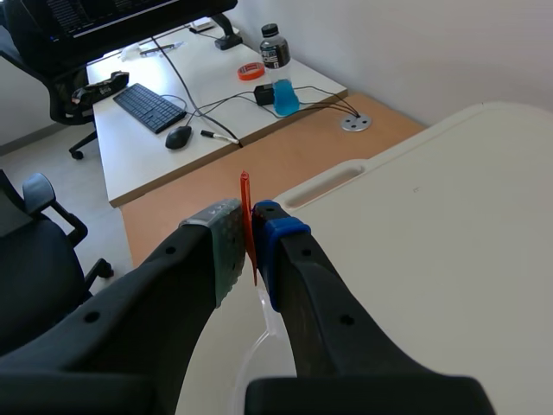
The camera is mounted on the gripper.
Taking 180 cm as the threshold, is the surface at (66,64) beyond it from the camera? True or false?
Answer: false
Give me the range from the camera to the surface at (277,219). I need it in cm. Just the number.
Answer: 10.9
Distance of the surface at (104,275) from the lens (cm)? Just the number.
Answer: 156.3
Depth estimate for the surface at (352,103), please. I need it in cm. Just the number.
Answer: 90.8
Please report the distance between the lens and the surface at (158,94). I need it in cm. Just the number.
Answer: 116.9
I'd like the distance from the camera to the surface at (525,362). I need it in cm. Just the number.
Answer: 22.9
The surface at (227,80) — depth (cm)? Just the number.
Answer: 115.2
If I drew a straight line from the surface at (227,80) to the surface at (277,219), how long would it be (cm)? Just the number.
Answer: 114.3
